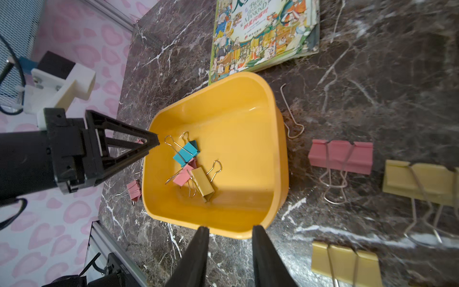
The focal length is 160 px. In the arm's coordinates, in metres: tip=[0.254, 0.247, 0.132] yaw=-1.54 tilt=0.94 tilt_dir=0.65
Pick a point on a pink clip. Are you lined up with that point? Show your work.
Pink clip: pixel (359, 162)
Where the gripper would land if it went straight down: (268, 221)
Error right in the image ≈ 0.067 m
Error up in the image ≈ 0.047 m
Image right, in the arm's axes = (cos(yaw), sin(yaw)) = (cos(-1.54), sin(-1.54)) = (0.031, -1.000)
Image up, in the arm's axes = (-sin(yaw), cos(yaw)) = (1.000, 0.031)
Move = error right × image right + error up × image up = 0.067 × (0.031, -1.000) + 0.047 × (1.000, 0.031) = (0.049, -0.066) m
Target = tip + move = (0.254, 0.247) + (0.049, -0.066) = (0.303, 0.181) m
Distance to move = √(0.049² + (-0.066)²) = 0.082 m
Lined up (within 0.02 m)? 0.082 ≥ 0.02, so no
